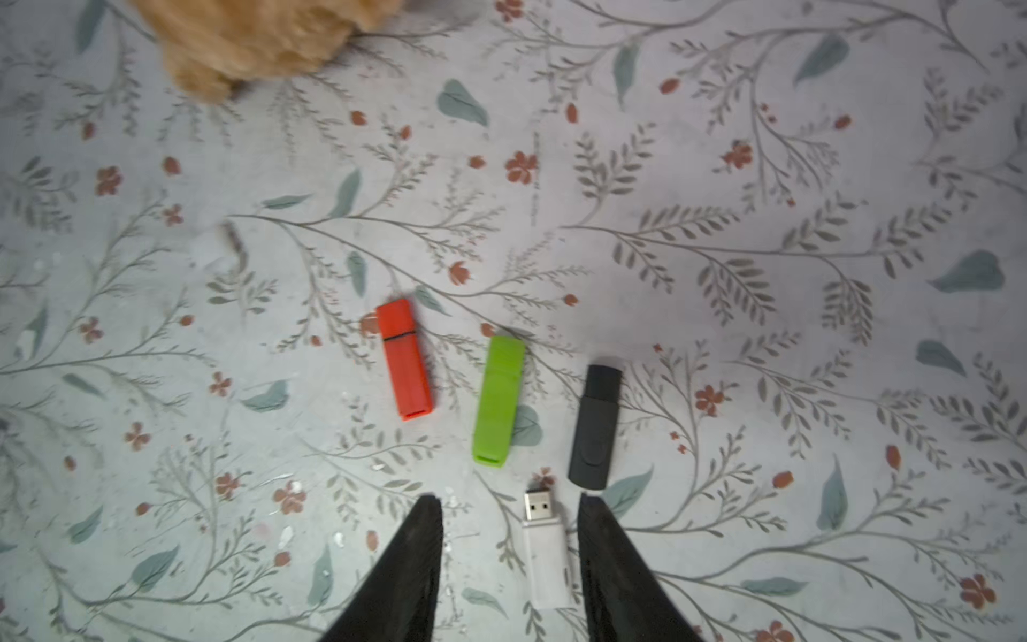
If I'm looking through this camera, how far away is the red drive seen at (406, 360)? Give it in millimeters. A rough figure will do. 180
how wide would u say the white usb drive seen at (548, 551) is
Give it in millimeters. A rough figure will do. 20
Estimate the distance between the camera and the white usb drive seen at (548, 551). Give it in millimeters. A rough figure will do. 170
Measure how far the red drive seen at (406, 360) and the white usb drive seen at (548, 551) are from each other. Give it in millimeters. A rough figure will do. 109
